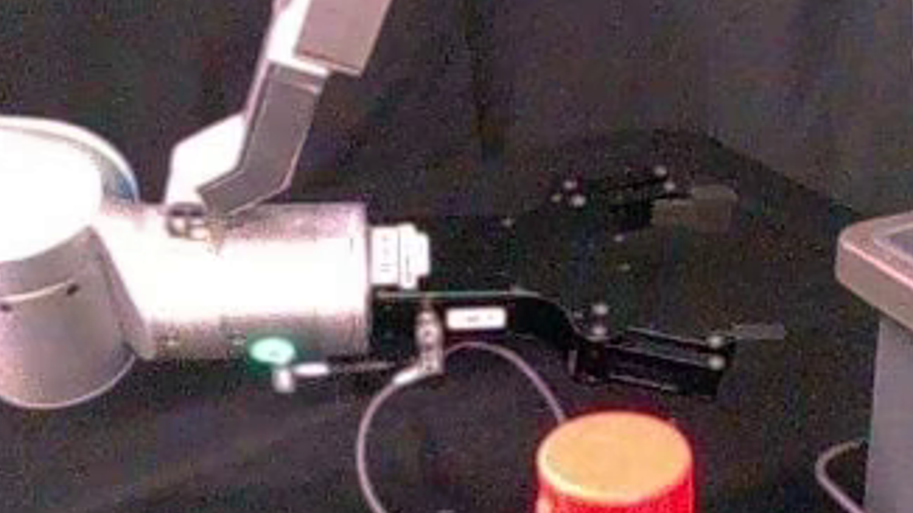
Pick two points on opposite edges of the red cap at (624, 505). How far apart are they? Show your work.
Actual size ≈ 2.8 cm
Edge pixels: (539, 505), (693, 505)
Size in pixels = 693 - 539 = 154 px
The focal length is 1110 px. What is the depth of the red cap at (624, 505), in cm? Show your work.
Distance from the camera = focal length · actual size / size in pixels = 1110 · 2.8 / 154 = 20.2 cm
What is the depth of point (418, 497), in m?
0.476
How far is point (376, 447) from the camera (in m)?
0.512
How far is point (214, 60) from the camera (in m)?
0.777
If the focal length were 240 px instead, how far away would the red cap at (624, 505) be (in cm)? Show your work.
Distance from the camera = focal length · actual size / size in pixels = 240 · 2.8 / 154 = 4.4 cm
